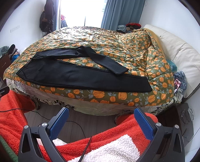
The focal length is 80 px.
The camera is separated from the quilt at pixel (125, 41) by 95.2 centimeters.
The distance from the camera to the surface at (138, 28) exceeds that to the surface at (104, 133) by 137.5 centimeters.
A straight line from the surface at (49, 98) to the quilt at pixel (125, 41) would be 114.2 centimeters long.
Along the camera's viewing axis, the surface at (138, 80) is 41.8 centimeters out.
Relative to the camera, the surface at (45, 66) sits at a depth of 37.1 centimeters.
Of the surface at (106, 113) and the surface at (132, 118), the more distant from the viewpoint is the surface at (106, 113).
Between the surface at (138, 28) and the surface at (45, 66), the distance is 246.9 centimeters.
